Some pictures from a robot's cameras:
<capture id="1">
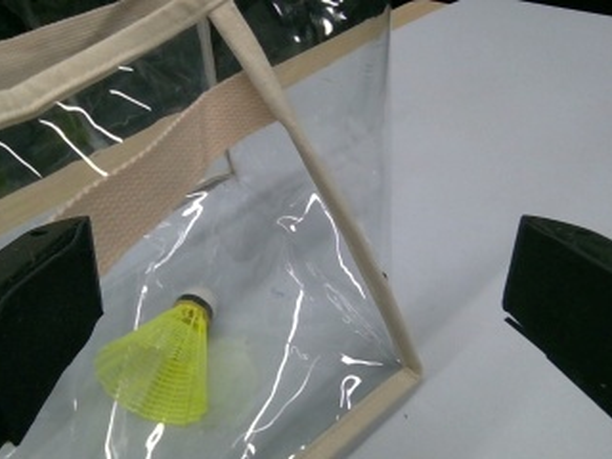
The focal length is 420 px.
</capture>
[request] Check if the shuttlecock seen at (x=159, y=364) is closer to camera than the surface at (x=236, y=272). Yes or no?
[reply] yes
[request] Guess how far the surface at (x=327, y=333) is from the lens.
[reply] 25.8 centimeters
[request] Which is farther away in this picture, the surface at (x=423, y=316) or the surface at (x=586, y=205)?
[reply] the surface at (x=586, y=205)
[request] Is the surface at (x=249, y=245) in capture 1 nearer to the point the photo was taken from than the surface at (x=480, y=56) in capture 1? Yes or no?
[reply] yes
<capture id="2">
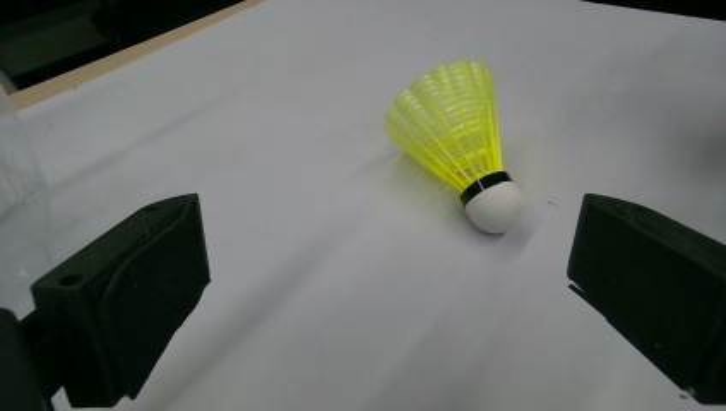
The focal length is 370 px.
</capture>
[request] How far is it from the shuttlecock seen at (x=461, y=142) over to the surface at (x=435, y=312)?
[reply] 8.1 centimeters
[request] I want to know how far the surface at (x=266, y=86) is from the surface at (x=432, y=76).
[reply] 16.3 centimeters
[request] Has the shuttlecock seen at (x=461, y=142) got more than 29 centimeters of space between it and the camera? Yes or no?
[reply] no
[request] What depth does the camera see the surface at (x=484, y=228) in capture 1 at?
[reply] 30.7 centimeters
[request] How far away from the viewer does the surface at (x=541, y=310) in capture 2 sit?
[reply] 15.8 centimeters
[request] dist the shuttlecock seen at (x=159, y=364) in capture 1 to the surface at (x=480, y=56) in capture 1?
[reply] 46.7 centimeters
